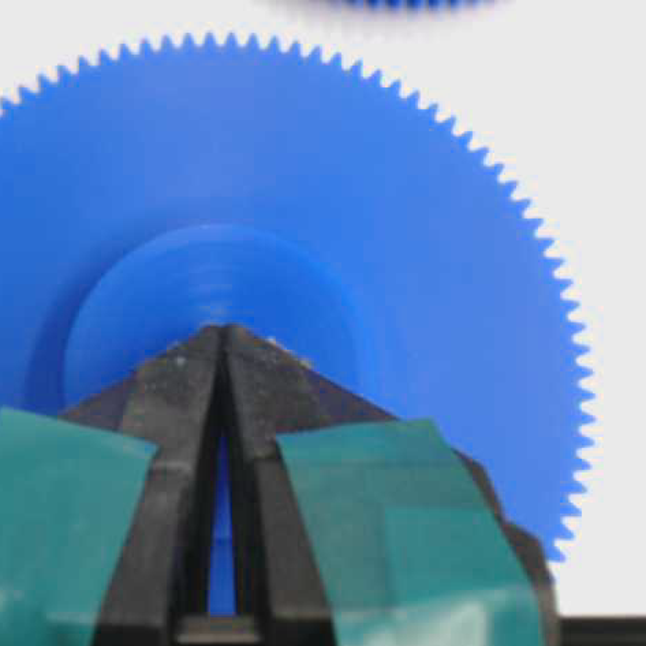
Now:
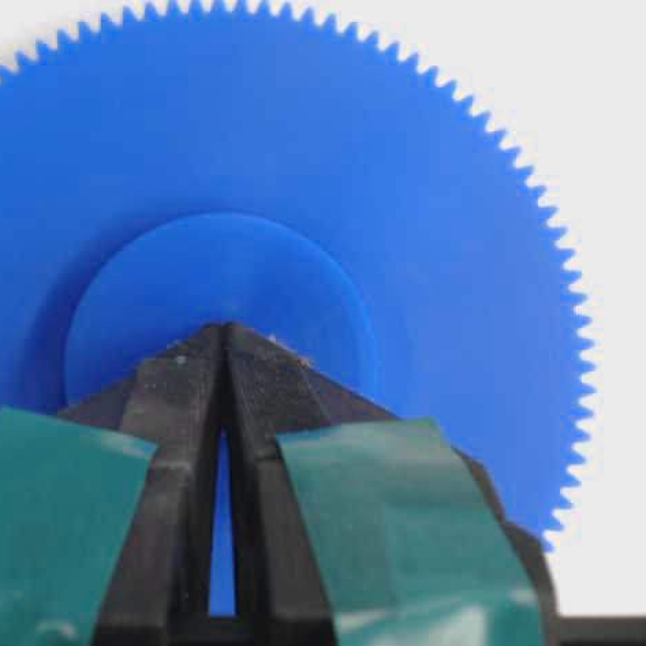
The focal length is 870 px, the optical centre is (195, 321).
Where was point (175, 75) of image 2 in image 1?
out of view
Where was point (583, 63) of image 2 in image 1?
out of view
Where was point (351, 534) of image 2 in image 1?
on the gripper
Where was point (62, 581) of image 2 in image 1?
on the gripper
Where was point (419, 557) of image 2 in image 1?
on the gripper
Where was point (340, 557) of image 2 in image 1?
on the gripper
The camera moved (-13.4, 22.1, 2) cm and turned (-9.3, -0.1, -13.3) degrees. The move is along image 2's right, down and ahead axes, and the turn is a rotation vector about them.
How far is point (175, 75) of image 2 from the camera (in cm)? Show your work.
In image 1: out of view, so can't triangulate
Depth by eye ≈ 17.0 cm
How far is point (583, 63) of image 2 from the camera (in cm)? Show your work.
In image 1: out of view, so can't triangulate
Depth by eye ≈ 17.1 cm
